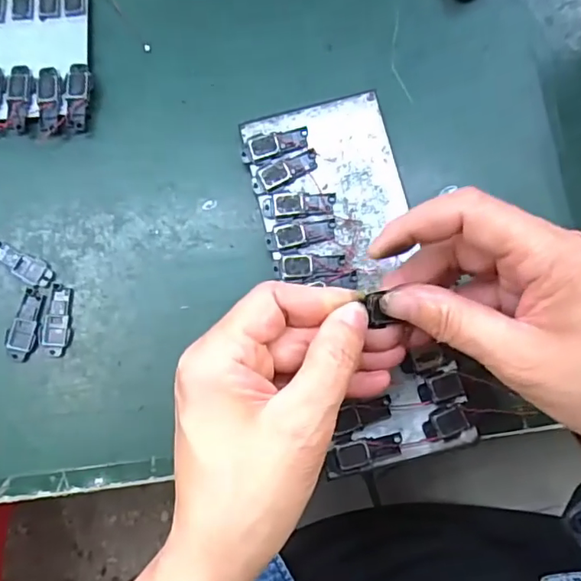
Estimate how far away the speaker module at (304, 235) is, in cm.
30.4
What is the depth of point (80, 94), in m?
0.32
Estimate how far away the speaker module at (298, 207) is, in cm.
30.7
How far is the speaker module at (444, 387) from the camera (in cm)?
28.7
